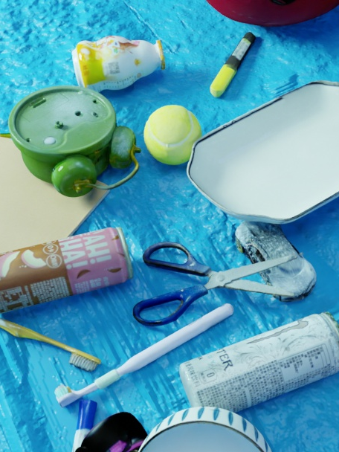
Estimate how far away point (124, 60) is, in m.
0.797
